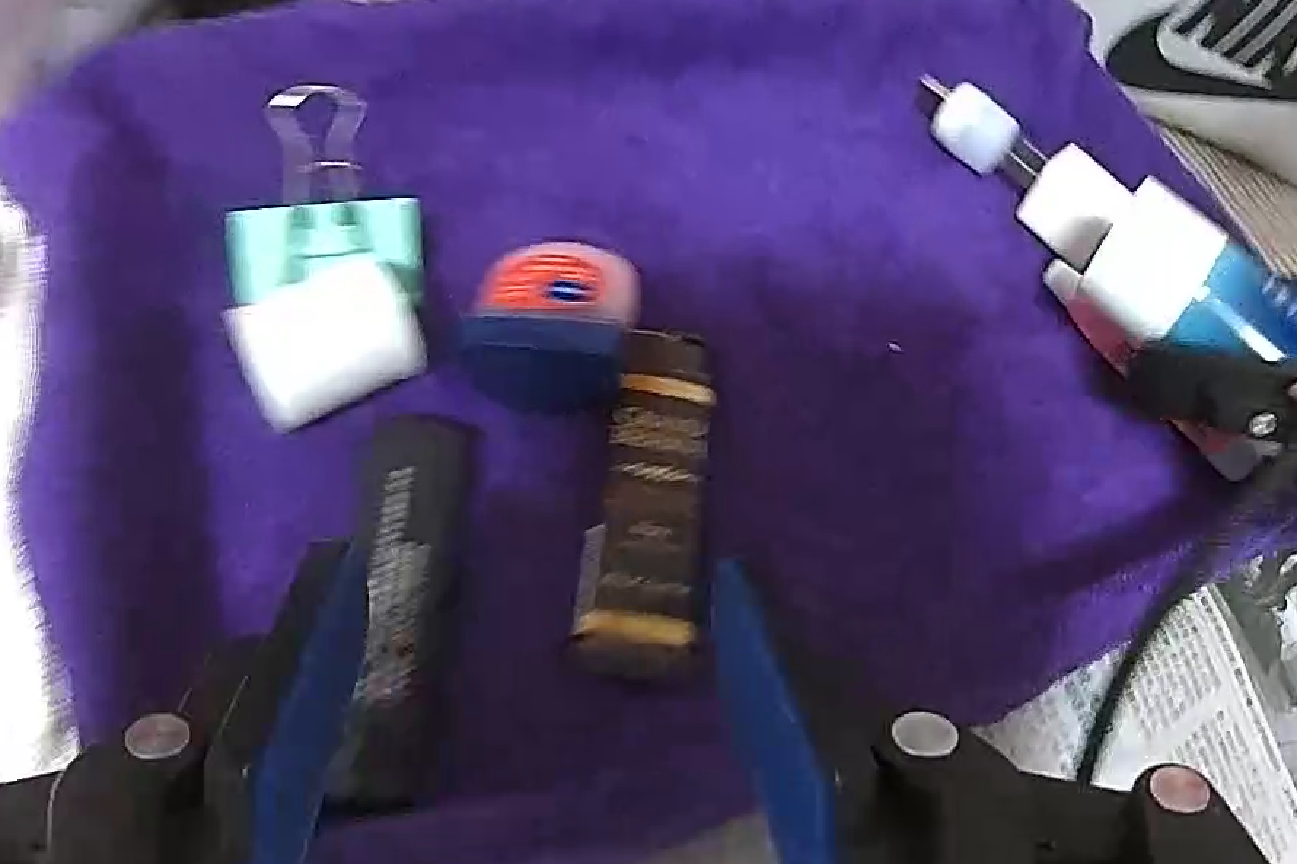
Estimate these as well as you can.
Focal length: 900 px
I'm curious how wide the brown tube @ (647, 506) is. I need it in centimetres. 2.2 centimetres
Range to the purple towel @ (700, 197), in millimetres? 246 millimetres
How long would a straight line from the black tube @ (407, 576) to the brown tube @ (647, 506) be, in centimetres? 5.0 centimetres
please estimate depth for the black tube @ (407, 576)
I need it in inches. 6.4 inches
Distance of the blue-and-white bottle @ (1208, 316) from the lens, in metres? 0.163 metres
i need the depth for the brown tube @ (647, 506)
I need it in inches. 7.0 inches
